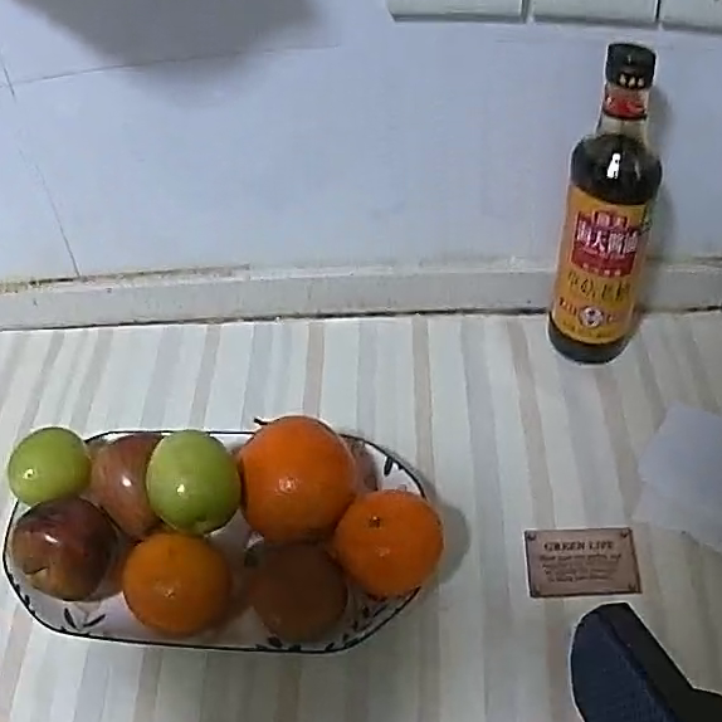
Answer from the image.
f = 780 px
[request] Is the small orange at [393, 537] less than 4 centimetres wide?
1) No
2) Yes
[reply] 1)
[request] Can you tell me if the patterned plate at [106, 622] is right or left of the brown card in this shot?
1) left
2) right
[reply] 1)
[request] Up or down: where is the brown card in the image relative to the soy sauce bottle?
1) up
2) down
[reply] 2)
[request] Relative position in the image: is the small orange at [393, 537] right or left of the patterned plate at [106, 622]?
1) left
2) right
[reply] 2)
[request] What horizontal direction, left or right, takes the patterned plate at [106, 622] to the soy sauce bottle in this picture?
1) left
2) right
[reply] 2)
